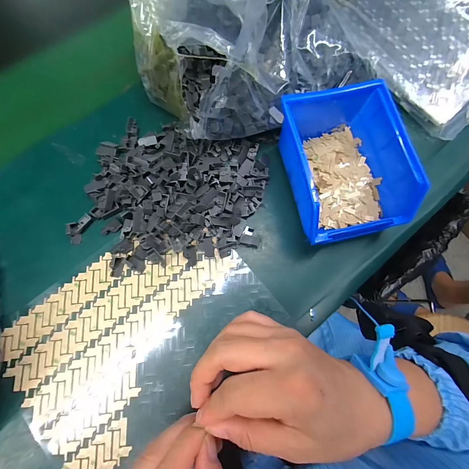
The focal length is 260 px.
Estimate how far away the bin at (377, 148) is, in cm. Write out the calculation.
Opposite edges: (330, 89), (373, 233)
Physical span ≈ 15.8 cm
Span in the image = √((373 - 330)² + (233 - 89)²) = 150 px
Distance = focal length × physical span / span in the image = 260 × 15.8 / 150 = 27.4 cm
